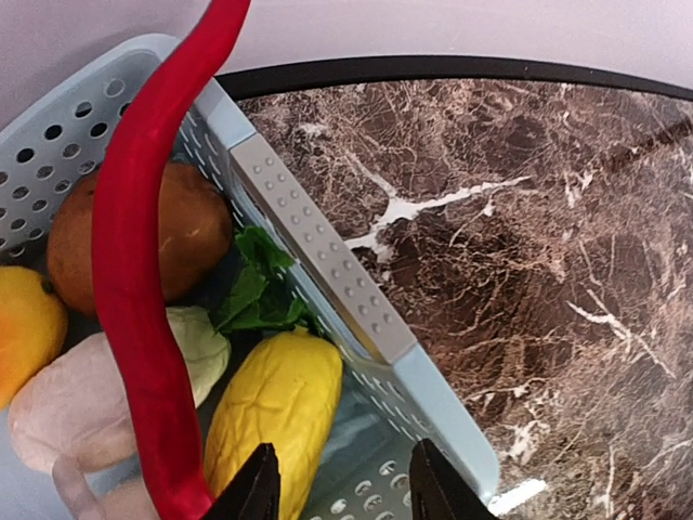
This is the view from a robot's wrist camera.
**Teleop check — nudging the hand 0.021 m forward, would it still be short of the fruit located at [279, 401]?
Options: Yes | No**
Yes

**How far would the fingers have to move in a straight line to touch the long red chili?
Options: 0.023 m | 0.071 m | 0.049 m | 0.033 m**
0.071 m

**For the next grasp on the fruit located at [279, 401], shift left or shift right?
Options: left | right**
left

